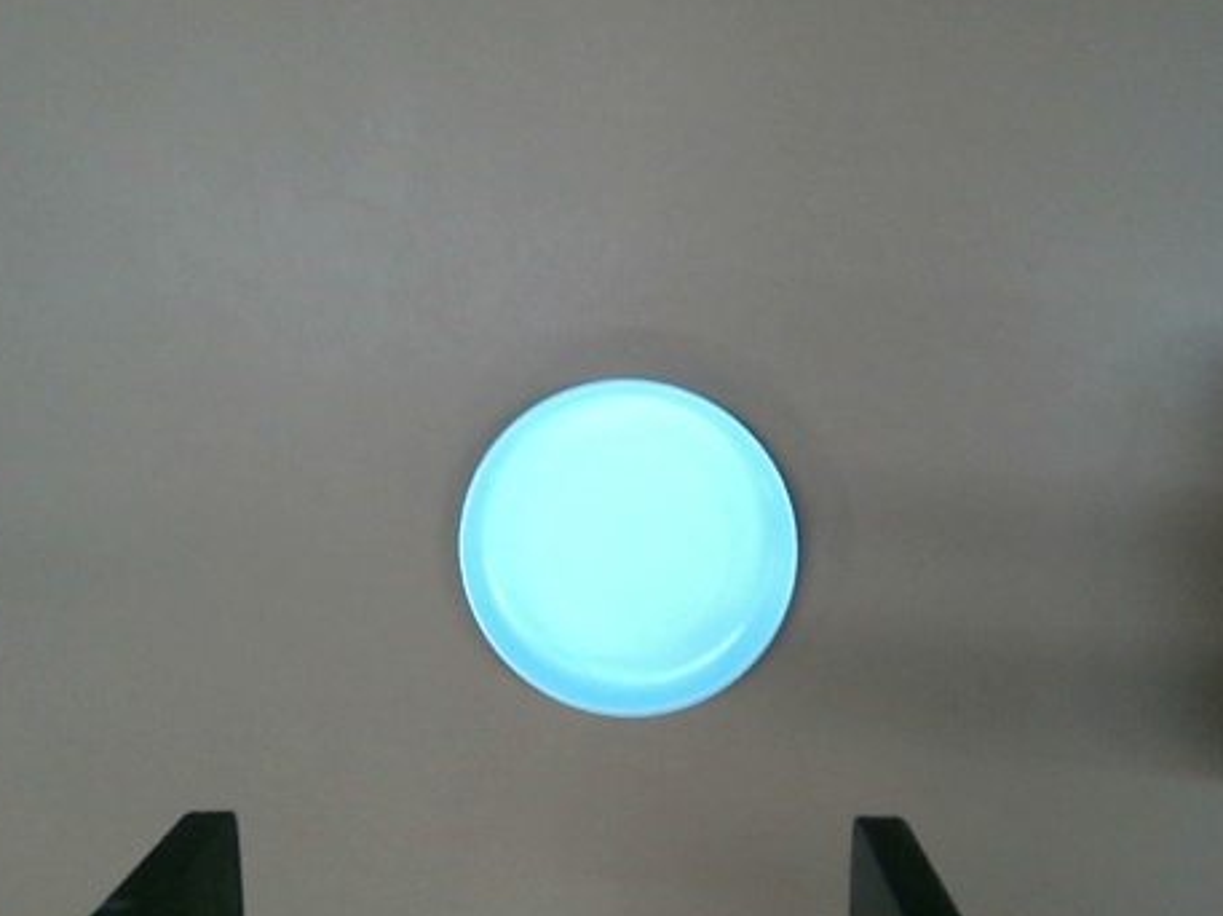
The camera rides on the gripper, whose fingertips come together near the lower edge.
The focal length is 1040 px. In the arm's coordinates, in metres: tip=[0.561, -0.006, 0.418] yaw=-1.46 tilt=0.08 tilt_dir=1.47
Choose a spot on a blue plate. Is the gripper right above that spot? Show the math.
Blue plate: at (630, 531)
Spot straight below the gripper: (651, 539)
Offset right in the image ≈ -0.012 m
Offset up in the image ≈ 0.004 m
Image right, in the arm's axes = (cos(yaw), sin(yaw)) = (cos(-1.46), sin(-1.46)) = (0.111, -0.994)
Image up, in the arm's axes = (-sin(yaw), cos(yaw)) = (0.994, 0.111)
Move = offset right × image right + offset up × image up = -0.012 × (0.111, -0.994) + 0.004 × (0.994, 0.111) = (0.003, 0.012) m
Goal = tip + move = (0.561, -0.006) + (0.003, 0.012) = (0.564, 0.006) m
Length of the move = √(0.003² + 0.012²) = 0.012 m
Lined up (within 0.02 m)? 0.012 < 0.02, so yes
